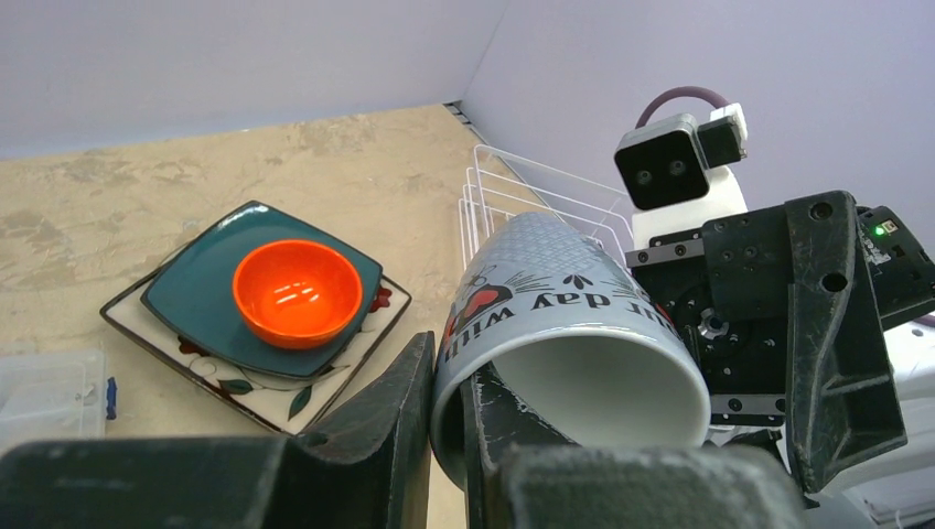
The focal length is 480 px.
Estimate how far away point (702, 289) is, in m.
0.241
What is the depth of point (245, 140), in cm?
66.3
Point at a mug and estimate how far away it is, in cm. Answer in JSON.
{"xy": [554, 316], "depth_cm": 10.7}
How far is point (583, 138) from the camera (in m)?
0.861
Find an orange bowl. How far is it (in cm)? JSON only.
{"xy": [297, 285], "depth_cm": 46.2}
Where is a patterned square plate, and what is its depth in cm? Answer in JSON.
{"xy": [283, 402], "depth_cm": 42.4}
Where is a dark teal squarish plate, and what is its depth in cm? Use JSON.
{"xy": [190, 297], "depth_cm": 43.6}
